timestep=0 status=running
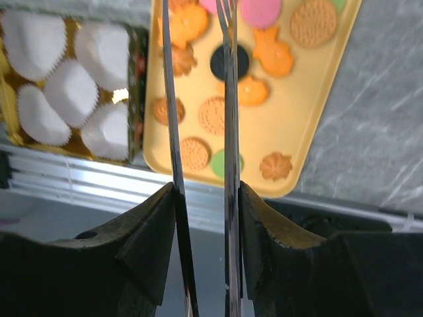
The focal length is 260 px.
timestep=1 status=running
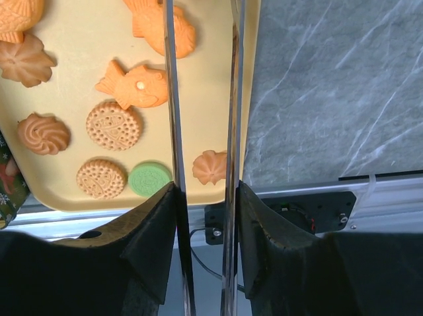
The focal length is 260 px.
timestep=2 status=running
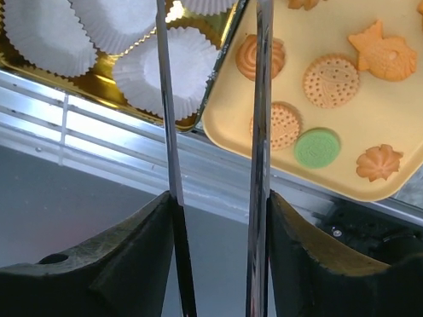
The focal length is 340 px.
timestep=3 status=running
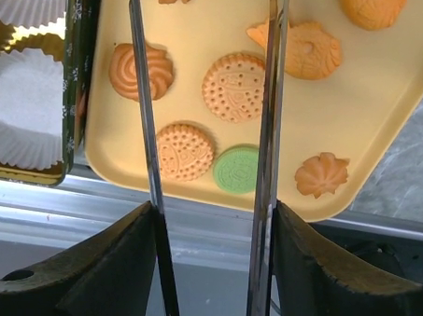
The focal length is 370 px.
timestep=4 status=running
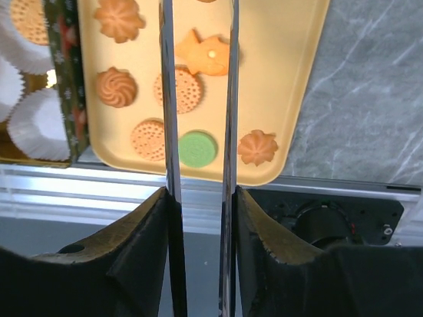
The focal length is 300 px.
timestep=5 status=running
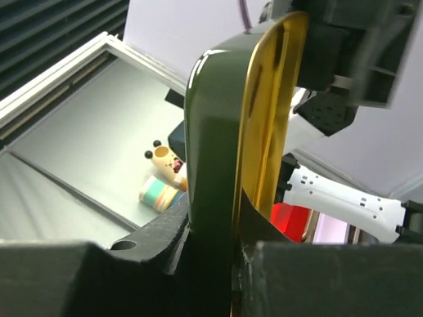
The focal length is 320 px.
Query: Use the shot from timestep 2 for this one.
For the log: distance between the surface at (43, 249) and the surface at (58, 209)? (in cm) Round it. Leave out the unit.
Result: 8
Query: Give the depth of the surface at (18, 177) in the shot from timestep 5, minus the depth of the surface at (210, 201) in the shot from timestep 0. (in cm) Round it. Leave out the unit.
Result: 201
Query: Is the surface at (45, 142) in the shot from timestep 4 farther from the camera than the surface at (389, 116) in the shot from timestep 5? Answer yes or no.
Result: No
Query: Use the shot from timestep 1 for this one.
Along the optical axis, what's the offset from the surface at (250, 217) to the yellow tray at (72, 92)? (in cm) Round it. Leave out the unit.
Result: 13
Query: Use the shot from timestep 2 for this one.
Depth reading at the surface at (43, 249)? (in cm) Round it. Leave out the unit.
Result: 46
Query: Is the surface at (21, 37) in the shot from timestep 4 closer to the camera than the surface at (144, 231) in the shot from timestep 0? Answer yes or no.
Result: No
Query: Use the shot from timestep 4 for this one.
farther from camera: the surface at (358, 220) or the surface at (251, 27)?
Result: surface at (358, 220)
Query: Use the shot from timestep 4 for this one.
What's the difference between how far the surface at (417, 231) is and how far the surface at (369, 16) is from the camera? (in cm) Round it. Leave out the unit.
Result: 11
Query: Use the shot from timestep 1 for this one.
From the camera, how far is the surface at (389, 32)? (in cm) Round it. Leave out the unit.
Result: 23
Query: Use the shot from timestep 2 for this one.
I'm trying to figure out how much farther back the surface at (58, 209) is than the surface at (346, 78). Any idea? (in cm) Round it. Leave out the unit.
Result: 13
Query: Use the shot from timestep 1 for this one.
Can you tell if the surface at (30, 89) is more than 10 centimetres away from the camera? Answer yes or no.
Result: Yes
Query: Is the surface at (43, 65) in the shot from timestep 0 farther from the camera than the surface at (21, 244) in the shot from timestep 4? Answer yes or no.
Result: No
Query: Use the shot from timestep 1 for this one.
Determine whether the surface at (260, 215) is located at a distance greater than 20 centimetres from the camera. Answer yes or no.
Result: No
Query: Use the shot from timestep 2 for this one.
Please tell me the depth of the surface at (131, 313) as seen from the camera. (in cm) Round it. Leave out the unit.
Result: 9
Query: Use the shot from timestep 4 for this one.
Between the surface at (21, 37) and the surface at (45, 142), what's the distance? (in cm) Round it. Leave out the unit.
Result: 11
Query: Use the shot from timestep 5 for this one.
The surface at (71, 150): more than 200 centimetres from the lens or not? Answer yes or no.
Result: Yes
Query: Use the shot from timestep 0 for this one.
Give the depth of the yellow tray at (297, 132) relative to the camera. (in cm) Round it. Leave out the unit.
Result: 34
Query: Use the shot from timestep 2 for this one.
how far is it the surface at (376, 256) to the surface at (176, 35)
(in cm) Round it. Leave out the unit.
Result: 33
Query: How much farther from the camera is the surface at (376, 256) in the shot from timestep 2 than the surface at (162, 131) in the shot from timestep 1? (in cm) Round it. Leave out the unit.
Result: 12
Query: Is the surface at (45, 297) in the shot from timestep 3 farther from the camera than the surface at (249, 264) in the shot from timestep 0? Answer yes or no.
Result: No
